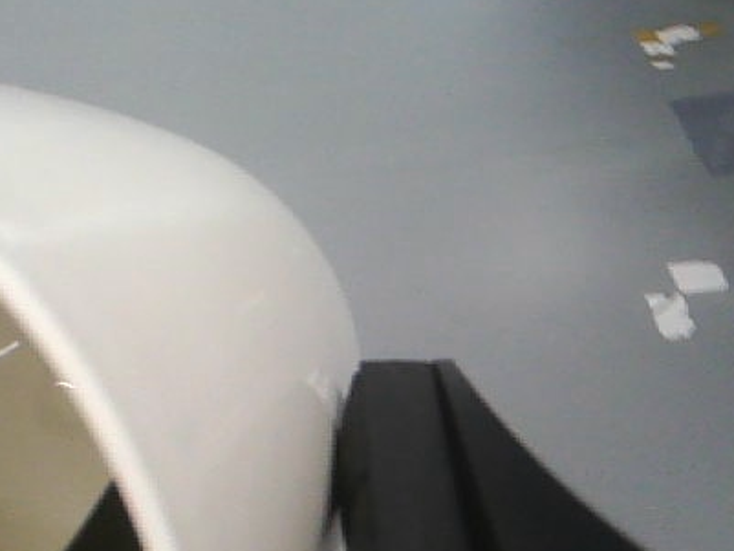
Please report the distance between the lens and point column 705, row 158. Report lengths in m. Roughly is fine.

About 1.4 meters.

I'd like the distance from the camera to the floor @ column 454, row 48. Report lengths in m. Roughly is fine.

About 1.6 meters.

